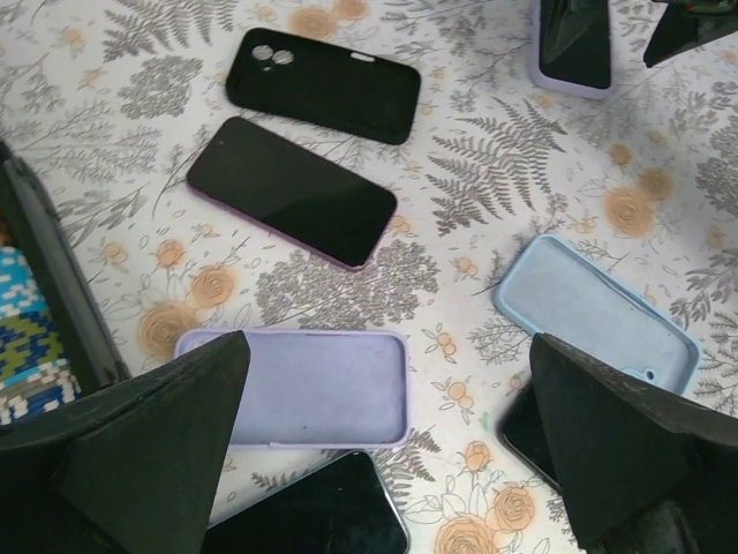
(1) What's the spatial distance between the empty light blue case @ (596, 312) and the empty lavender case @ (314, 387)?
a) 9.9 cm
b) 21.6 cm
c) 4.6 cm
d) 2.1 cm
Solution: b
(2) What's the range from the camera to the empty lavender case @ (314, 387)?
a) 20.6 cm
b) 32.5 cm
Solution: b
(3) Which of the point at (73, 291) and the empty light blue case @ (596, 312) is the camera farther from?
a) the point at (73, 291)
b) the empty light blue case @ (596, 312)
Solution: b
(4) depth of the point at (175, 344)
a) 4.2 cm
b) 33.1 cm
c) 8.4 cm
d) 16.7 cm
Solution: b
(5) What's the distance to the point at (206, 112) from the camera position?
a) 74.4 cm
b) 140.2 cm
c) 21.0 cm
d) 39.5 cm
Solution: d
